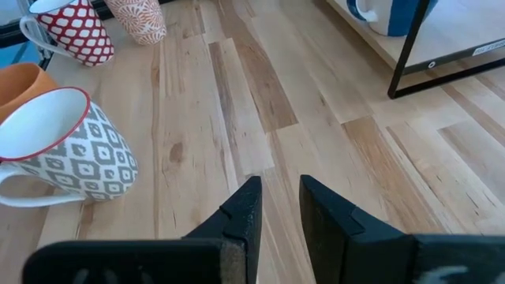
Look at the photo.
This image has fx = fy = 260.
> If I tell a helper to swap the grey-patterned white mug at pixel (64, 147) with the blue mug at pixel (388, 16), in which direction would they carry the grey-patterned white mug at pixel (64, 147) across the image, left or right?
Right
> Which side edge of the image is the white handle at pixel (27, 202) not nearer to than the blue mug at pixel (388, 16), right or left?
Right
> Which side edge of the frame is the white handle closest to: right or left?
Left
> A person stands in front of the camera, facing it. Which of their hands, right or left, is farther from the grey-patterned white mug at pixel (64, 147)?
Left
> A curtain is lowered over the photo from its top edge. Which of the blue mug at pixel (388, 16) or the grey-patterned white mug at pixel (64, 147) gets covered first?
The blue mug
